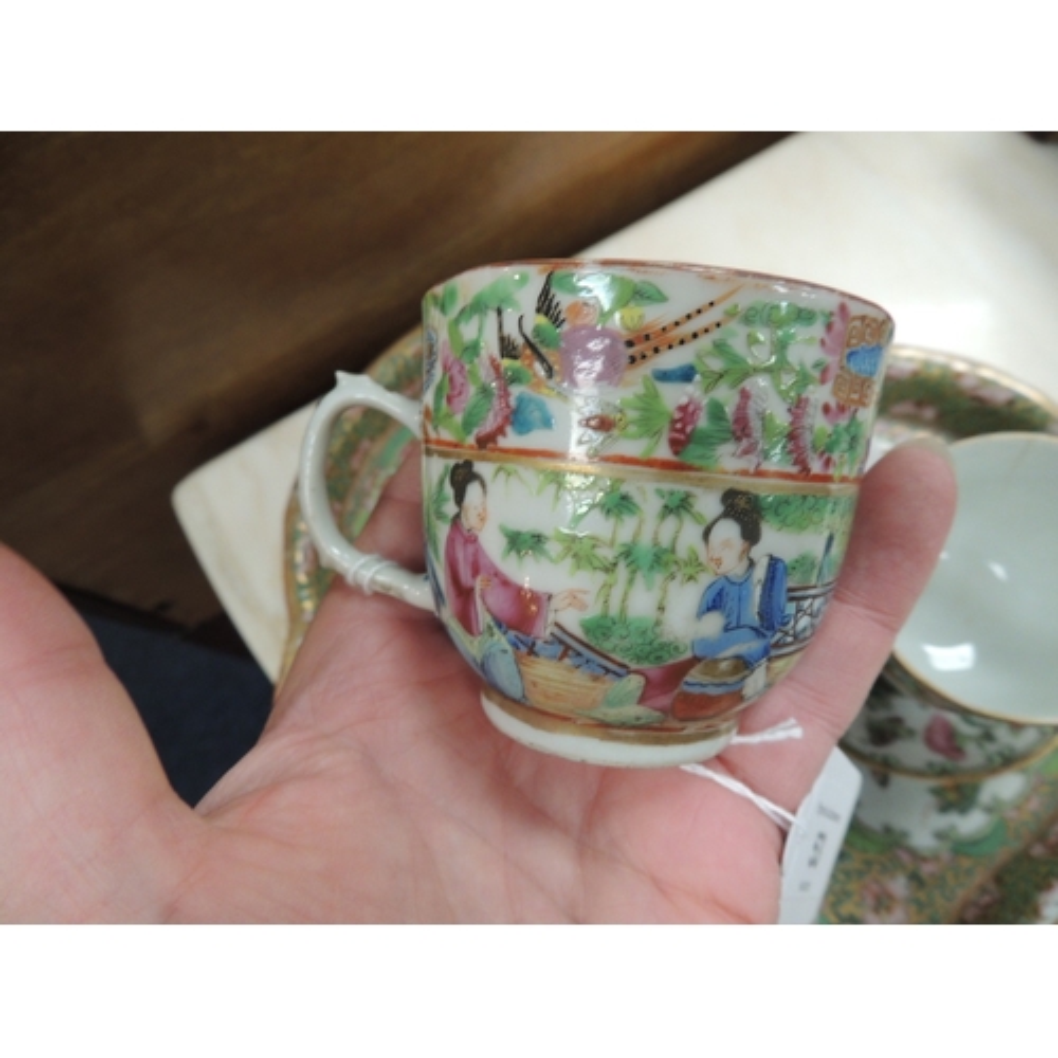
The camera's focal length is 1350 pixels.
At what distance from the camera does the porcelain teacup at (625,489) appear?
a. 21.4 cm
b. 34.1 cm
c. 13.5 cm
d. 54.1 cm
Answer:
a
Tell me: the surface at (678,276) or the surface at (386,648), which is nearer the camera?
a. the surface at (386,648)
b. the surface at (678,276)
Answer:
b
distance camera the surface at (754,483)
a. 50.0 cm
b. 21.7 cm
c. 32.9 cm
d. 14.3 cm
Answer:
b
Please tell me the depth of the surface at (544,549) as seen from the camera.
a. 196.3 cm
b. 94.8 cm
c. 45.8 cm
d. 22.1 cm
Answer:
d
How much is the distance from the surface at (754,483) to the porcelain teacup at (625,489)?
a. 0.5 cm
b. 2.1 cm
c. 1.0 cm
d. 0.3 cm
Answer:
b
